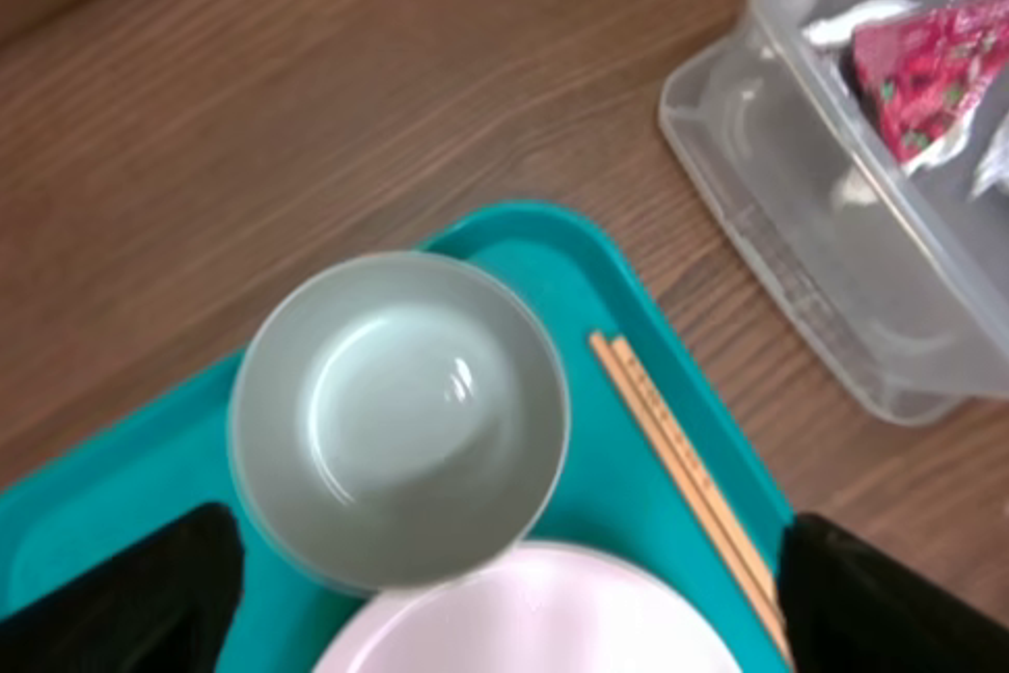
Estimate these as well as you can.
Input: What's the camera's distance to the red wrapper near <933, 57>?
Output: Around 0.275 m
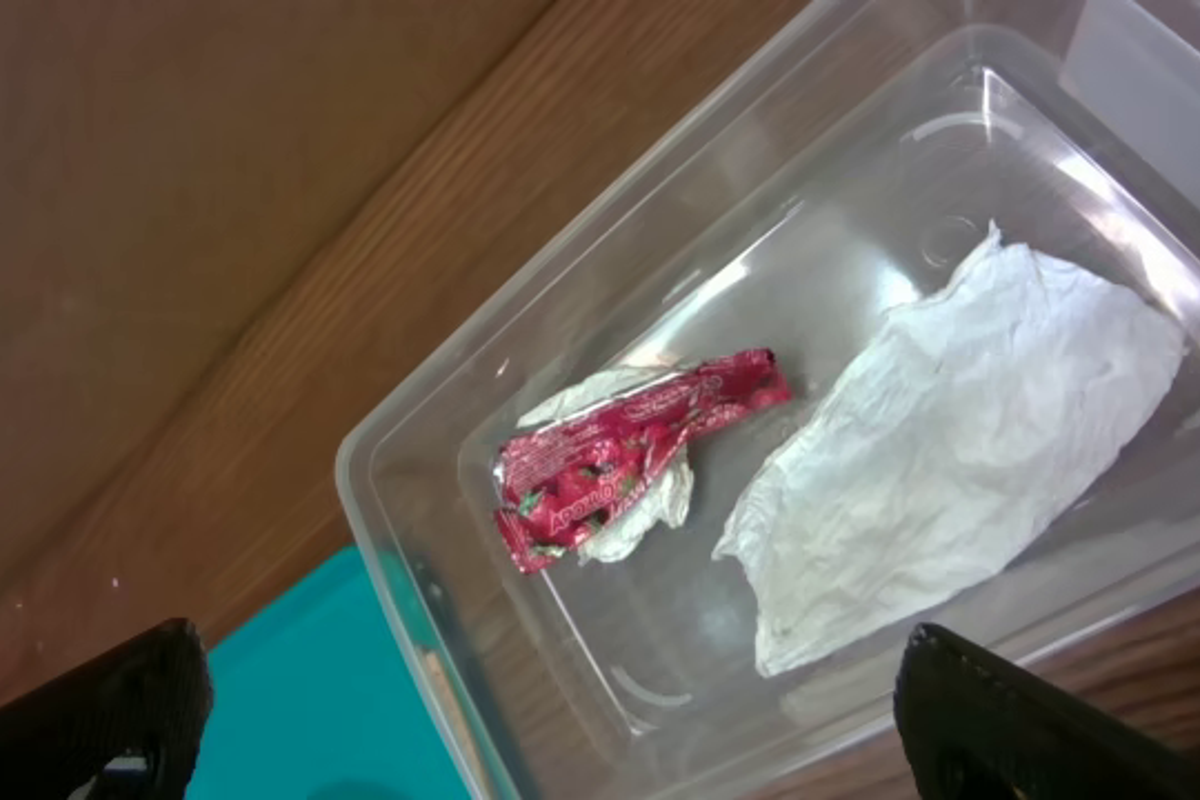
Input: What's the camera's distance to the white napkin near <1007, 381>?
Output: Around 0.262 m
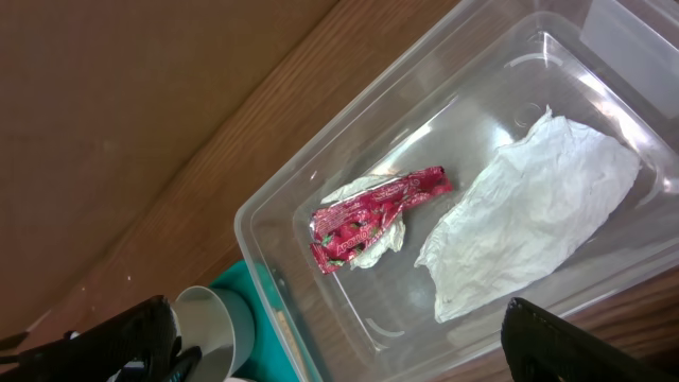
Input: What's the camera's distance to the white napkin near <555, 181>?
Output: Around 0.262 m
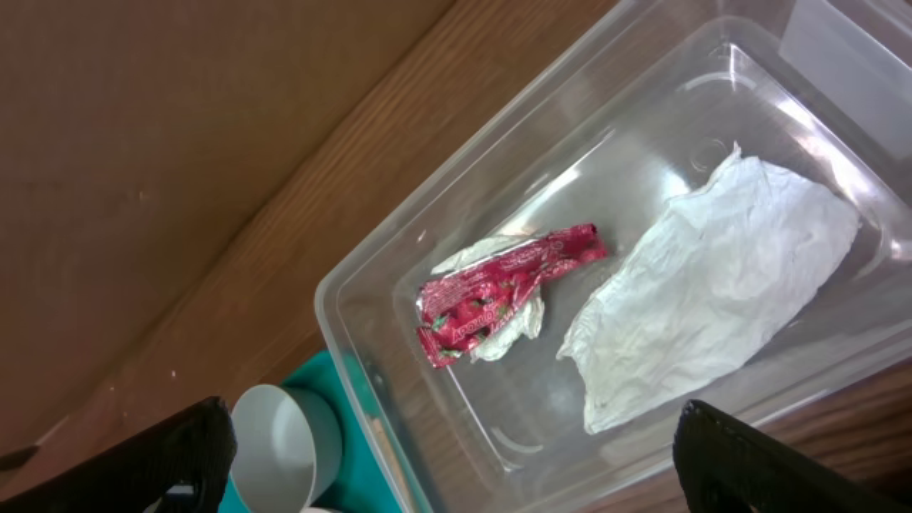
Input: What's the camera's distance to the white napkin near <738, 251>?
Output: Around 0.264 m
